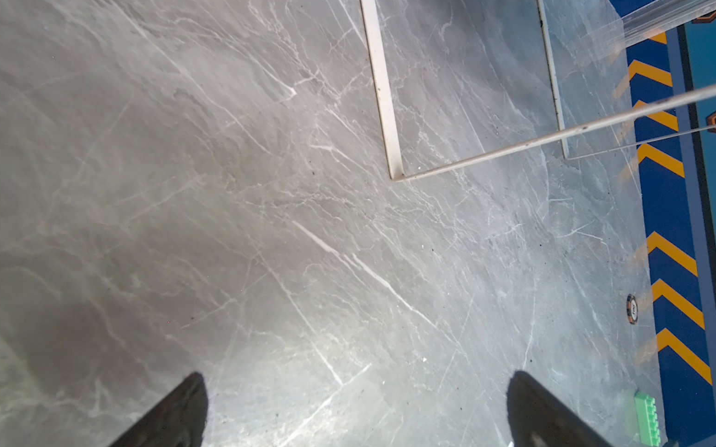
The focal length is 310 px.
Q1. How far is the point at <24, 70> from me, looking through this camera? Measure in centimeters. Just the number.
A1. 11

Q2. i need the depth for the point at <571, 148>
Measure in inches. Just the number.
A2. 15

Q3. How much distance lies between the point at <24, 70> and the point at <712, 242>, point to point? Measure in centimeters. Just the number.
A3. 84

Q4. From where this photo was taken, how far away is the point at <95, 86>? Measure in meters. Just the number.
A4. 0.12

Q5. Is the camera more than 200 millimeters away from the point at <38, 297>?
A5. no

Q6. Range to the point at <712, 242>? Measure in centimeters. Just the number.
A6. 53

